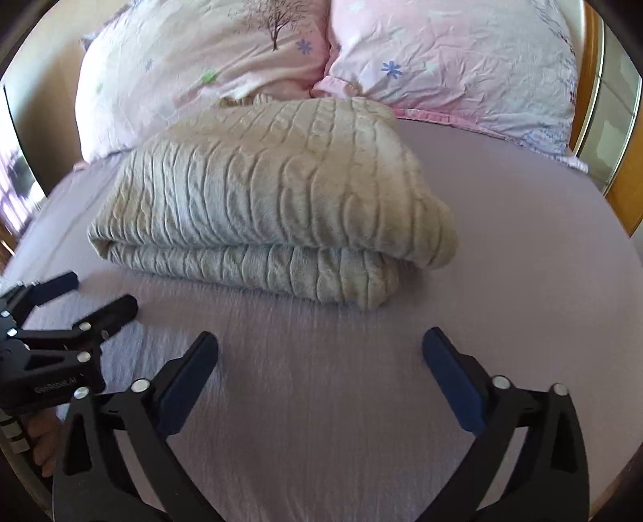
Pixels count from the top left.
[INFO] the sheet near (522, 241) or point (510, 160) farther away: point (510, 160)
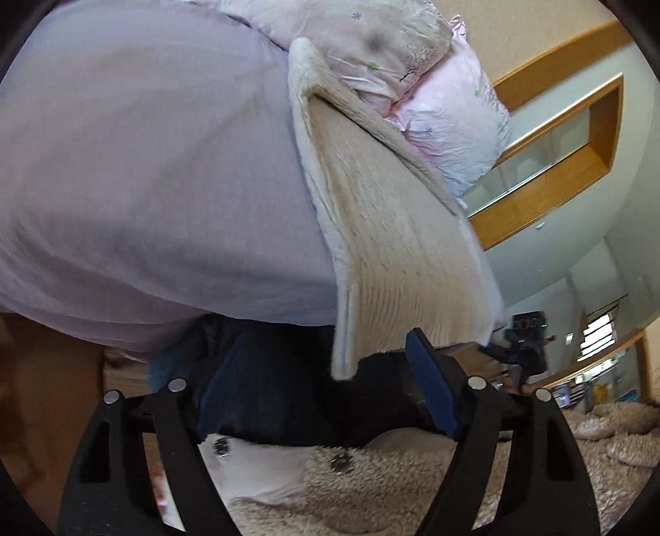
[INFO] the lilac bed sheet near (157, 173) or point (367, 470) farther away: point (367, 470)
